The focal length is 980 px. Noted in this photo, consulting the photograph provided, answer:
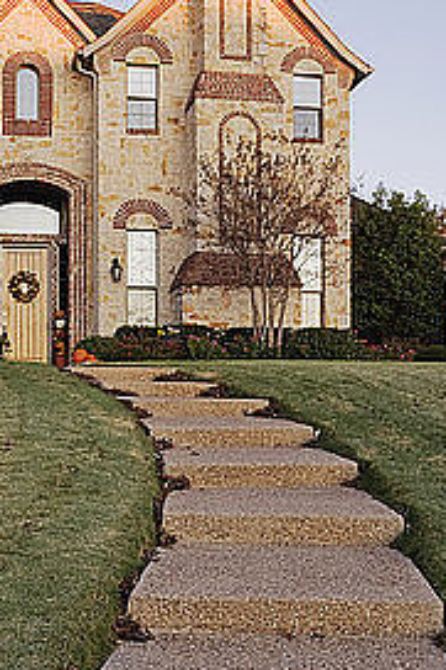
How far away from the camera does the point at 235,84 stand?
20.7 metres

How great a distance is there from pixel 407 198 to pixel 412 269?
93.1 inches

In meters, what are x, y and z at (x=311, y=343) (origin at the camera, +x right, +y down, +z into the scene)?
(1.63, 0.19, 18.60)

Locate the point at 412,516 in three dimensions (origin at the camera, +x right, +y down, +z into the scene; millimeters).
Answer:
(1050, 1011, 5490)

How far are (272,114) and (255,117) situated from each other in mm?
439

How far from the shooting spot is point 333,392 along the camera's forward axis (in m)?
9.60

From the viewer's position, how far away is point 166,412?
363 inches

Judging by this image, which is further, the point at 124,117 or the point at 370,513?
the point at 124,117

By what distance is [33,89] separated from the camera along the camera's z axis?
68.8ft

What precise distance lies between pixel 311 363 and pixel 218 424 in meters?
4.83

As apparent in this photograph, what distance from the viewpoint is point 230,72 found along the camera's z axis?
2083cm

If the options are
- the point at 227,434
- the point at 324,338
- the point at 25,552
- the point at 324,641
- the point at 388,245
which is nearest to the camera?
the point at 324,641

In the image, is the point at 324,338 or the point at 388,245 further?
the point at 388,245

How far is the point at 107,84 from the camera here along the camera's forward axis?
68.1 feet

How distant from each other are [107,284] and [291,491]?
14.4 metres

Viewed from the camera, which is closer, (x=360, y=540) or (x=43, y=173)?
(x=360, y=540)

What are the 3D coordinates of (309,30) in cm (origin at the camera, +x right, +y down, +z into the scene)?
(177, -641, 2213)

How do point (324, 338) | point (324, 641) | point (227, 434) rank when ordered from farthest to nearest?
1. point (324, 338)
2. point (227, 434)
3. point (324, 641)

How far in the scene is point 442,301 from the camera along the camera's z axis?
25513mm

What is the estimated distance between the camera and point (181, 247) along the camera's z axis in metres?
20.6

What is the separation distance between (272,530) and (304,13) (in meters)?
18.6

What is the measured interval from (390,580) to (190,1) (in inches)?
749

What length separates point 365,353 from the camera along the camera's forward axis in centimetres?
1899
